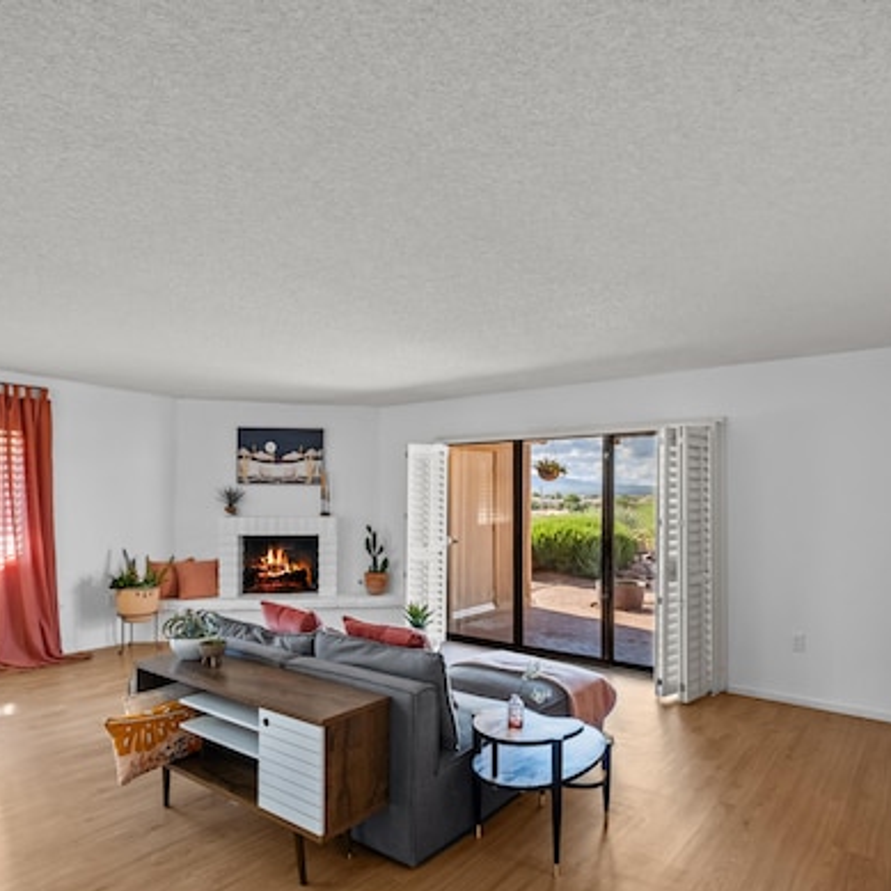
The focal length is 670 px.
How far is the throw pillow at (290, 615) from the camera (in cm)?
361.5
